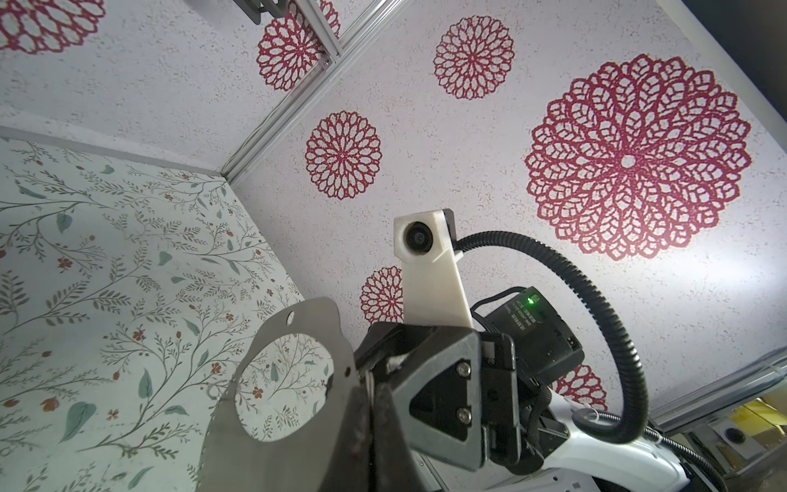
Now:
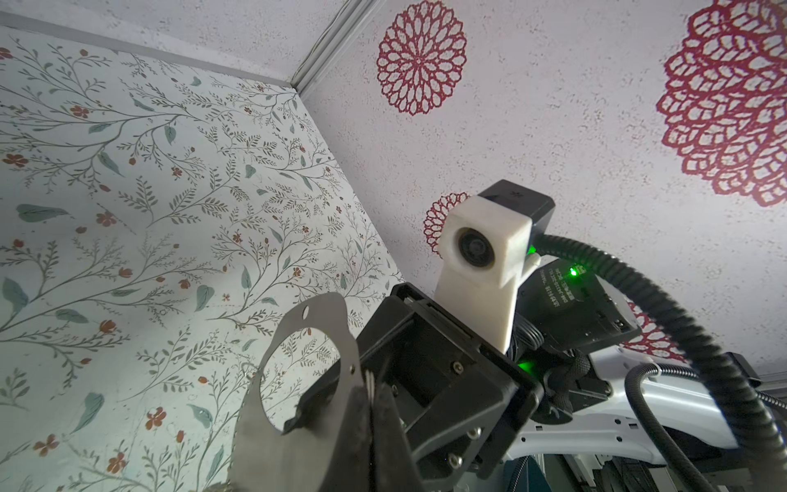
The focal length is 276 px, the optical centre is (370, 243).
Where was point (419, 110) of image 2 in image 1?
[346, 195]
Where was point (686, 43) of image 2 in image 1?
[534, 147]
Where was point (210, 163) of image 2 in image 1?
[113, 252]
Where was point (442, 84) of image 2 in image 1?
[364, 174]
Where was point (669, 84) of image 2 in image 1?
[531, 174]
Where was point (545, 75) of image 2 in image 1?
[445, 167]
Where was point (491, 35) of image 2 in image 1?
[400, 137]
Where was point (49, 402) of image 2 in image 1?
out of view
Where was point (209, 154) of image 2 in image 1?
[113, 242]
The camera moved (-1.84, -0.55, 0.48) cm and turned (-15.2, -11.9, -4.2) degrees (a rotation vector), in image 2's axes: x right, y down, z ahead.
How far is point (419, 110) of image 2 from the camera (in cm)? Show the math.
In image 1: (346, 195)
Lens distortion: small
Without the rotation = (346, 195) rotated by (15.2, 11.9, 4.2) degrees = (411, 114)
Disparity in x = 411 − 419 = -8 px, too small to triangulate
Estimated depth ≈ 65.6 cm
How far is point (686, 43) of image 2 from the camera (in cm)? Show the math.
In image 1: (534, 147)
Lens distortion: small, but non-square pixels can throw off triangulation
Estimated depth ≈ 44.3 cm
